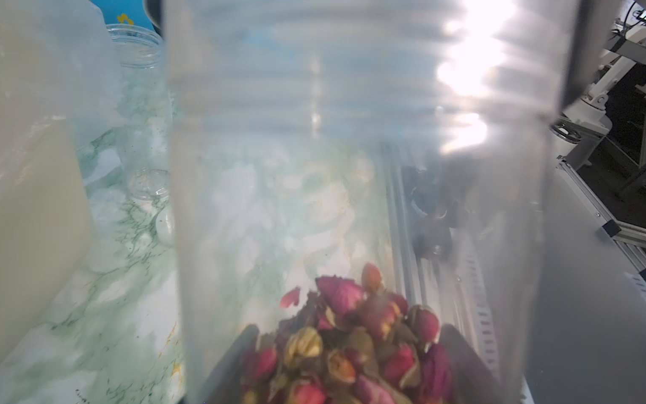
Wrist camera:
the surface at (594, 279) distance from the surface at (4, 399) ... 30.8 inches.
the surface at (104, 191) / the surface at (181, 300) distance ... 6.5 inches.
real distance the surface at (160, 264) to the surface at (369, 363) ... 10.1 inches.
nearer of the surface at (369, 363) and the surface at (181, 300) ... The surface at (369, 363).
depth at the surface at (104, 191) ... 14.4 inches.
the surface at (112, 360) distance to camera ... 10.5 inches.
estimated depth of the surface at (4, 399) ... 9.4 inches.
